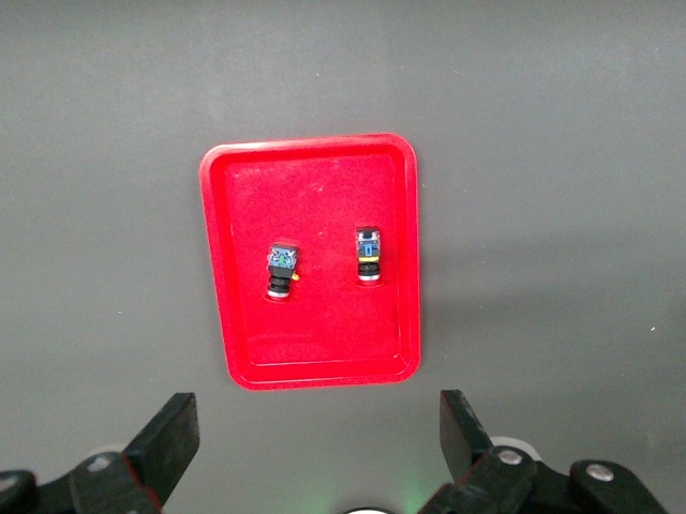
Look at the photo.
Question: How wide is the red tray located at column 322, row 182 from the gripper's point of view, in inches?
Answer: It measures about 10.4 inches.

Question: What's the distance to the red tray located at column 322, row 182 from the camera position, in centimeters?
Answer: Somewhere near 53.4 centimeters.

